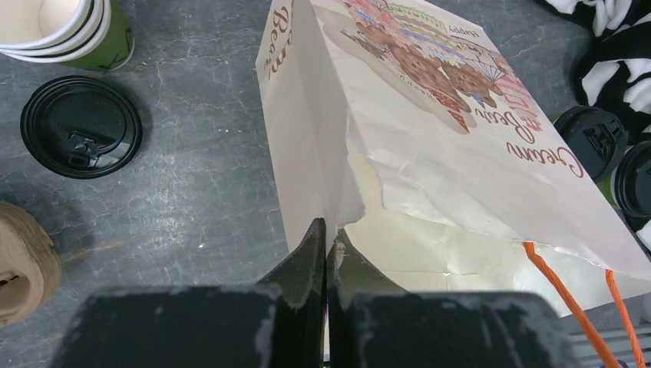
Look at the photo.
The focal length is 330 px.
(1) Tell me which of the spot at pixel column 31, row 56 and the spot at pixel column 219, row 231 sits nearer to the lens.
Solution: The nearer one is the spot at pixel column 31, row 56.
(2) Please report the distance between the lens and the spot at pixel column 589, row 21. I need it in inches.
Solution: Roughly 17.7 in from the viewpoint.
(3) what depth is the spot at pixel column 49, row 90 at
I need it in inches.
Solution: 11.7 in from the camera.
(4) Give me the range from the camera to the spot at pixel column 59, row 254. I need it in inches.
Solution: Around 13.3 in.
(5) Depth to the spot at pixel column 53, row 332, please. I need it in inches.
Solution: Its depth is about 13.6 in.
